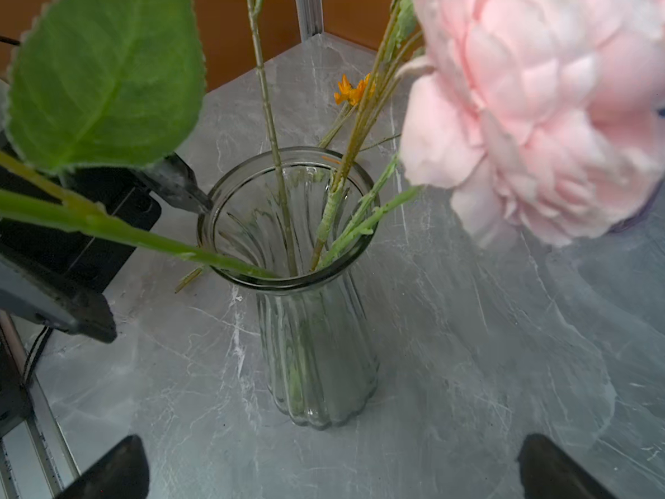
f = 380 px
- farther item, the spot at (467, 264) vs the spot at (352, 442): The spot at (467, 264).
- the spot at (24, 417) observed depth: 37.0 centimeters.
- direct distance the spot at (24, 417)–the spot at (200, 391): 17.1 centimeters.
